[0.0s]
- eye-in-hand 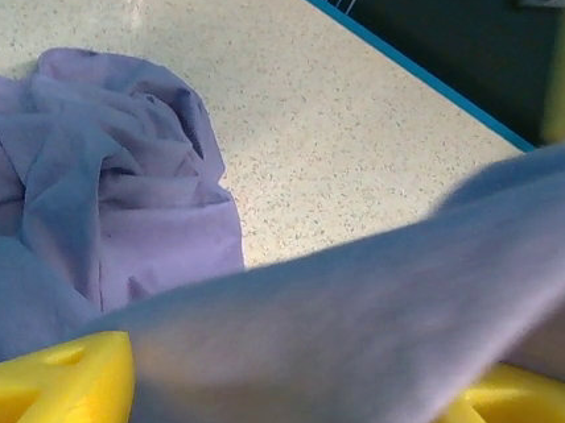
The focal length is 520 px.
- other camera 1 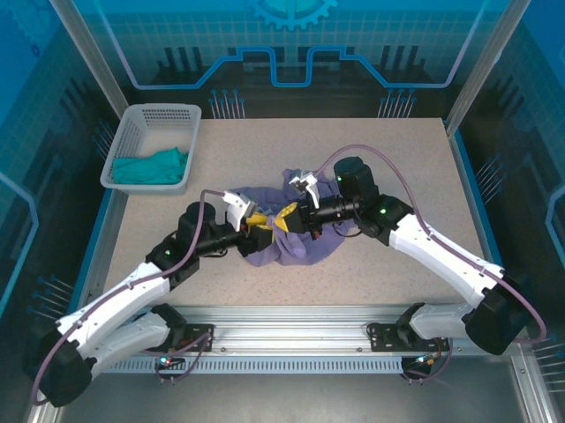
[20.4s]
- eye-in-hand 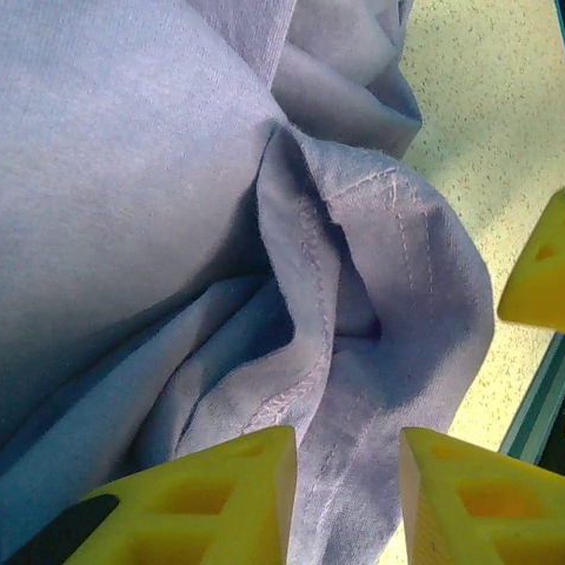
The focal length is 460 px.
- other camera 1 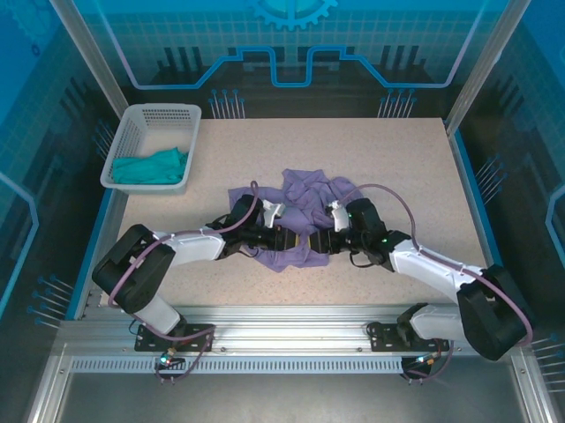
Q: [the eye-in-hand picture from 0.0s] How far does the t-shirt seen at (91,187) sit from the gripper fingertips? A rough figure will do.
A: Something like 22 cm.
